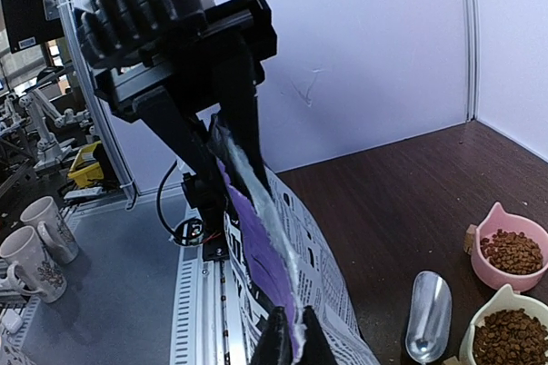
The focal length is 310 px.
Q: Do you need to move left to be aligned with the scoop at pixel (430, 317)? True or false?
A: False
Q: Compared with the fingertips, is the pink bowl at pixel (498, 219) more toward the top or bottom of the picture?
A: Top
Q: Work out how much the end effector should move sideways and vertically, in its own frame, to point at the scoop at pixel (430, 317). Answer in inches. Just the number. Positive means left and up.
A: -6.7, -8.6
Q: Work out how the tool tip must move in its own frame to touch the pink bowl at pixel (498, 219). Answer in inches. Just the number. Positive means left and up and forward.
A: -12.8, -6.5, 10.2
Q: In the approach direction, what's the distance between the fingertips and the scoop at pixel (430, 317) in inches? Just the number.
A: 5.6
